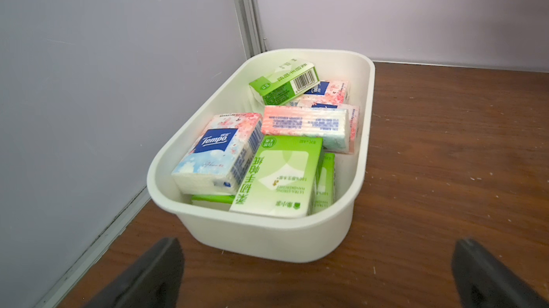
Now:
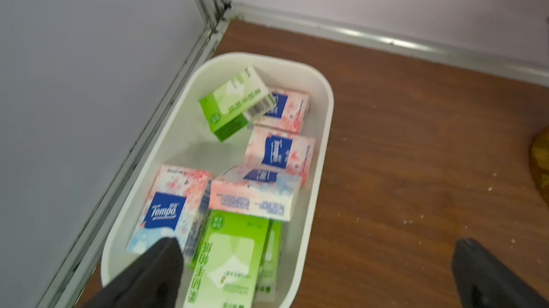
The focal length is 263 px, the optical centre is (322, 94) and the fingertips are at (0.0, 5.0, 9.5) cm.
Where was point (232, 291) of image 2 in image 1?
[285, 191]
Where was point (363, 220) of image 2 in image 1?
[423, 179]
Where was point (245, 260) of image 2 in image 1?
[299, 166]
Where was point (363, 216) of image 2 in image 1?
[422, 175]
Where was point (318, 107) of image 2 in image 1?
[357, 88]
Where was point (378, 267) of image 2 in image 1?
[452, 219]
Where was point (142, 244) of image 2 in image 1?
[190, 165]
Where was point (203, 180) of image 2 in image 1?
[254, 118]
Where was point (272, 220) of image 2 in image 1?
[326, 140]
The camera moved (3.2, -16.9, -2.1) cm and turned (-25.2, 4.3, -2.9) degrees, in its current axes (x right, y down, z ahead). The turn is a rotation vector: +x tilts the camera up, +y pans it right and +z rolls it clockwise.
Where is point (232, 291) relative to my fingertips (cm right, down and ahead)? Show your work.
Same point in image 1: (285, 191)
Lens distortion: small
Without the rotation = (285, 191) rotated by (25.2, -4.3, 2.9) degrees = (265, 69)
Parallax in y = 69 - 291 = -222 px
Pixels from centre = 69 - 94 = -25 px
Depth = (focal length * move down - pixels from centre * move ahead) / parallax = (263 * (-16.9) - (-25) * (-2.1)) / (-222) = (-4444.7 - 52.5) / (-222) = -4497.2 / (-222) = 20.3 cm
Right of the camera: about -7.0 cm
Down from the camera: about 14.2 cm
Offset = (right, down, depth) - fingertips = (-7.0, 14.2, 20.3) - (0.0, 5.0, 9.5) = (-7.0, 9.2, 10.8) cm
If I closed now, would that point be between the fingertips? no
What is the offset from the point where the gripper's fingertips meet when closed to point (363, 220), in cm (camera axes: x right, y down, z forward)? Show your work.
Same point in image 1: (423, 179)
Lens distortion: small
Without the rotation = (423, 179) rotated by (25.2, -4.3, 2.9) degrees = (396, 64)
Parallax in y = 64 - 220 = -156 px
Pixels from centre = 64 - 94 = -30 px
Depth = (focal length * move down - pixels from centre * move ahead) / parallax = (263 * (-16.9) - (-30) * (-2.1)) / (-156) = (-4444.7 - 63) / (-156) = -4507.7 / (-156) = 28.9 cm
Right of the camera: about 4.5 cm
Down from the camera: about 12.8 cm
Offset = (right, down, depth) - fingertips = (4.5, 12.8, 28.9) - (0.0, 5.0, 9.5) = (4.5, 7.8, 19.4) cm
If I closed now, would that point be between the fingertips? no
